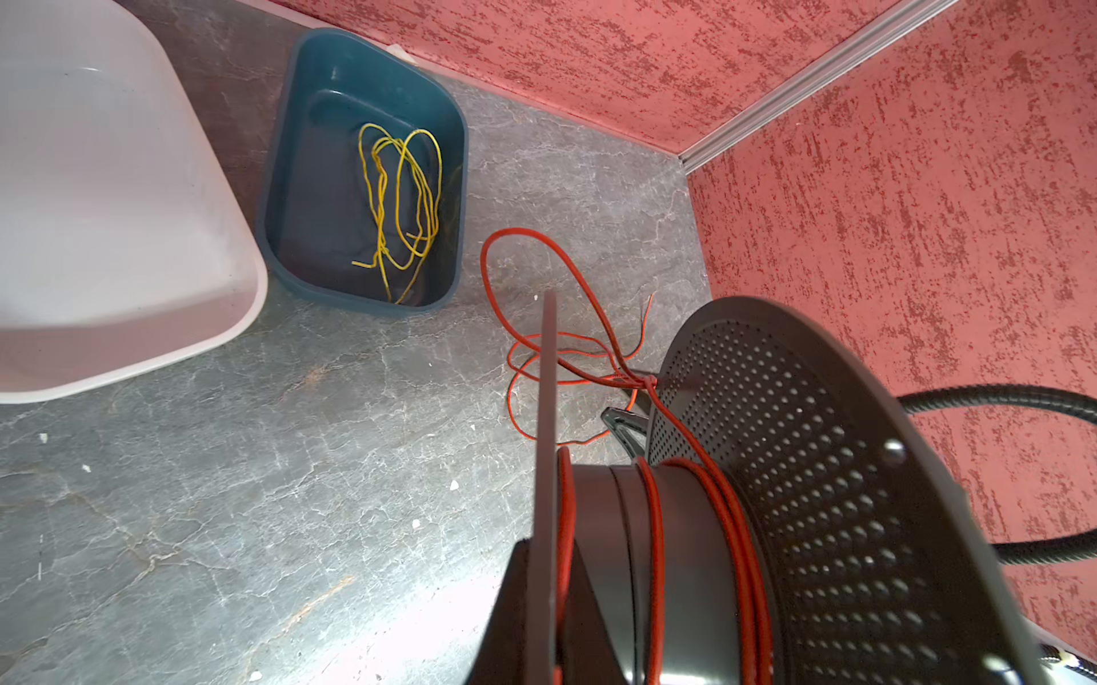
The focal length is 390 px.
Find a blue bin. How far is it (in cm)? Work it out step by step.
Pixel: (348, 87)
Endpoints: (346, 308), (393, 57)
Size in the image = √((393 - 346)² + (308 - 57)²) = 255 px
Physical size ≈ 24.8 cm
Distance = focal length · physical size / size in the image = 390 · 24.8 / 255 = 37.9 cm
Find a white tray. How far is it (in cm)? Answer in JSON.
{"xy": [135, 272], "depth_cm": 29.0}
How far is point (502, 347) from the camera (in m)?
0.47
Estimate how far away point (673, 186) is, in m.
0.79
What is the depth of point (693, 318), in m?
0.16
